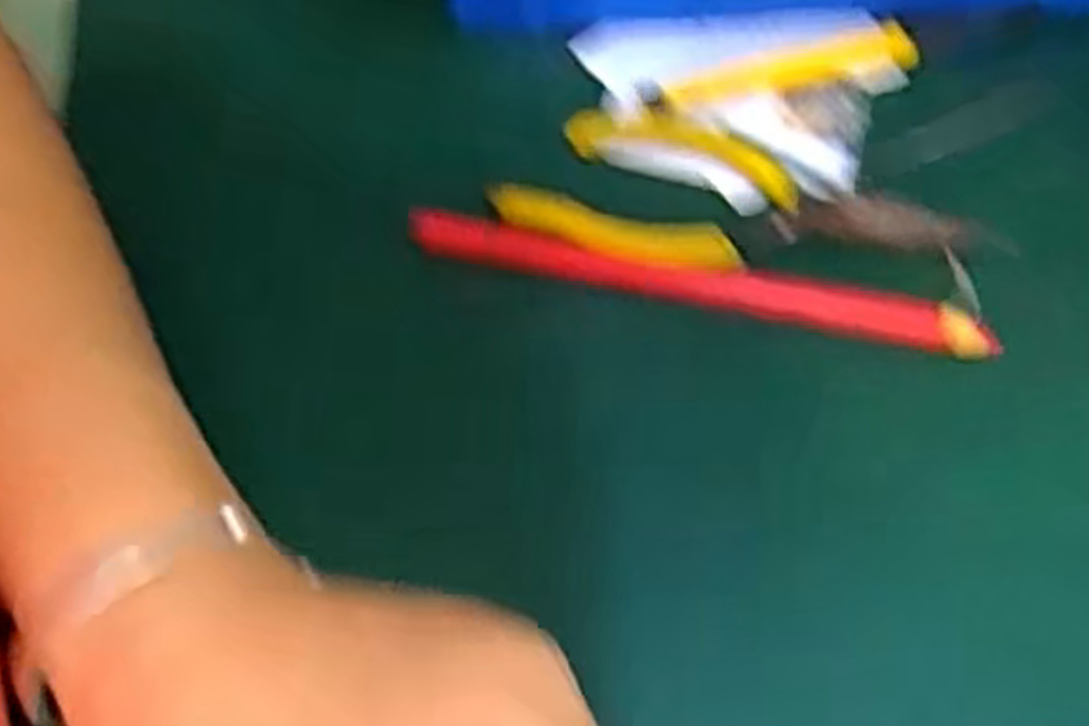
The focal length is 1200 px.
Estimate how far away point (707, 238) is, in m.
0.341
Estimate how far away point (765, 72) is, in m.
0.366
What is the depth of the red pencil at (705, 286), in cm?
33.6
